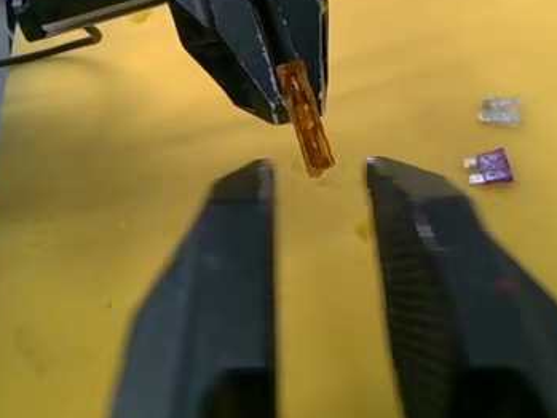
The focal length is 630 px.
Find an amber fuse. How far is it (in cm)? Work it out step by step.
Pixel: (304, 115)
Endpoints: (287, 62), (322, 173)
Apparent size = √((322 − 287)² + (173 − 62)²) = 116 px
Physical size ≈ 2.1 cm
Distance = focal length × physical size ÷ apparent size = 630 × 2.1 ÷ 116 = 11.4 cm
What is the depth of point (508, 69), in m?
0.329
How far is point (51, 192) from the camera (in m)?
0.325
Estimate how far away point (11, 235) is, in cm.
30.9
